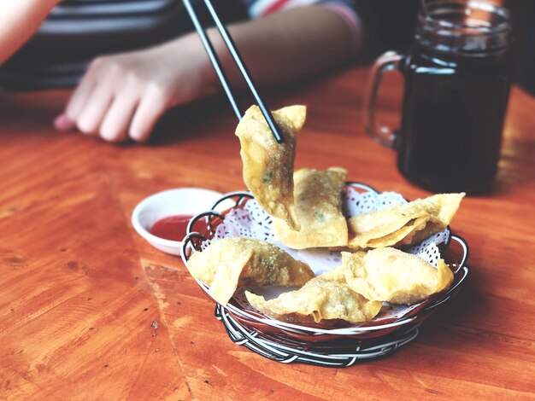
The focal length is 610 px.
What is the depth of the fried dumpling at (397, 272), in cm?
31.9
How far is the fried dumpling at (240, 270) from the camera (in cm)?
33.5
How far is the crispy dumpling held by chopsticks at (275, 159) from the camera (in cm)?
35.2
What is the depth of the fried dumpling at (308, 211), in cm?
38.2
